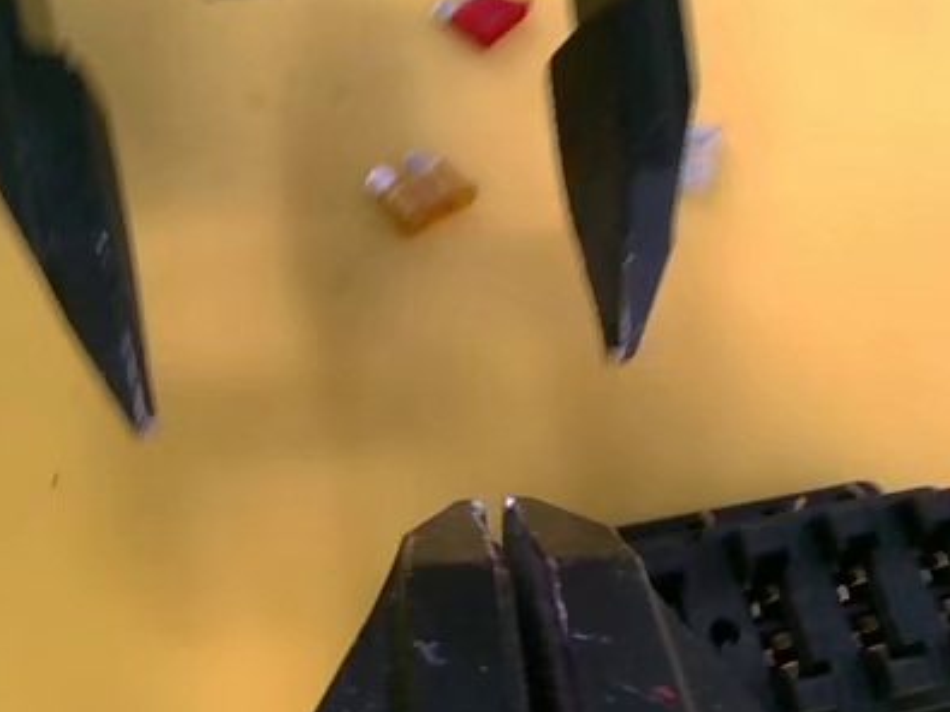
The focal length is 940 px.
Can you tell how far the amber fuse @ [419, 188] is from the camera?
around 20.1 cm

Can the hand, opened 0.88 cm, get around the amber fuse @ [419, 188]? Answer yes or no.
no

